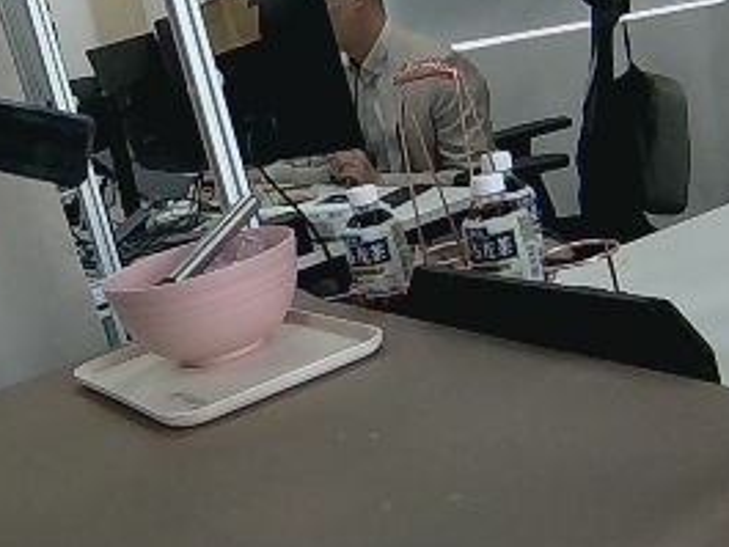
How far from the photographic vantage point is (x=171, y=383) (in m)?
1.18

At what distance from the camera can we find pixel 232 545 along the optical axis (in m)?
0.81

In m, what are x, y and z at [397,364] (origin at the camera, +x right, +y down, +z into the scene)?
(0.026, 0.076, 1.088)

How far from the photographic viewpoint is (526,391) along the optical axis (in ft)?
3.12

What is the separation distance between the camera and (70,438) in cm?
111.5

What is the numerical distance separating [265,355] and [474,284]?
0.693ft

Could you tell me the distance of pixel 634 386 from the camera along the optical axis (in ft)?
2.97

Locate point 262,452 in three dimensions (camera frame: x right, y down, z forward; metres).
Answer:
(-0.076, 0.132, 0.954)

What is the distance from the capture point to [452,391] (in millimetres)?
990

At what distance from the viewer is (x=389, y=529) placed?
774 mm

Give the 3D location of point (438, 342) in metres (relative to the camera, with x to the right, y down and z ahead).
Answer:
(0.062, 0.059, 1.121)

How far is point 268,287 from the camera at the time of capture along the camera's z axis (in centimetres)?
120.8

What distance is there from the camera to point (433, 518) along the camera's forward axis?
0.78 metres
